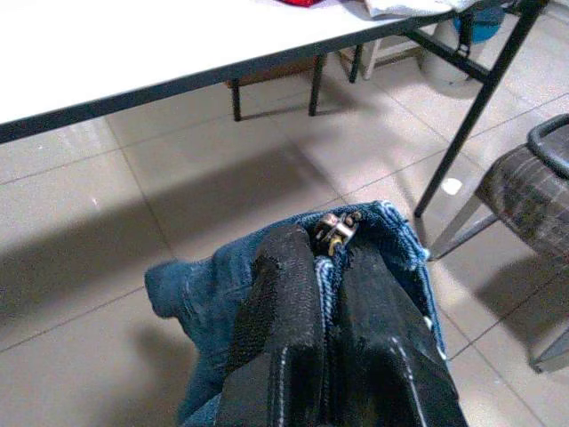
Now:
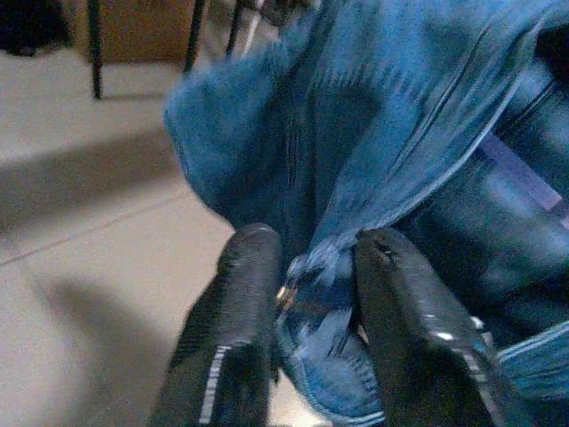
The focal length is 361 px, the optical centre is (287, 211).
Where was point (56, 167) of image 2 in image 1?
[208, 187]
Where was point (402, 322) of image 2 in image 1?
on the gripper
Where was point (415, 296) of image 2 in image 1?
on the gripper
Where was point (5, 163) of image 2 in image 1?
[172, 186]
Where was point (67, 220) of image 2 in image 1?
[217, 233]
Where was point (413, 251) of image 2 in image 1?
on the gripper
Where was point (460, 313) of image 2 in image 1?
on the gripper
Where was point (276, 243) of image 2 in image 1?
on the gripper
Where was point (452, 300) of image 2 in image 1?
on the gripper
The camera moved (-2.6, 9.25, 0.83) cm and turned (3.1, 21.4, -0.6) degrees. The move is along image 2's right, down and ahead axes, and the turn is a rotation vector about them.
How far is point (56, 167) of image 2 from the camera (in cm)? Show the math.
Same point in image 1: (208, 187)
Lens distortion: small
Corrected for the turn = (208, 187) rotated by (-3.1, -21.4, 0.6) degrees = (46, 203)
Disparity in y = 203 - 167 = 36 px
Pixels from centre = 203 - 211 = -8 px
Depth = (focal length × move down - pixels from centre × move ahead) / disparity = (361 × 9.25 - (-8) × 0.83) / 36 = (3339.25 - (-6.64)) / 36 = 3345.89 / 36 = 92.9 cm
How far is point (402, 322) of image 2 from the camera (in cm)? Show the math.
Same point in image 1: it moves with the camera, so can't triangulate
Depth ≈ 6.4 cm
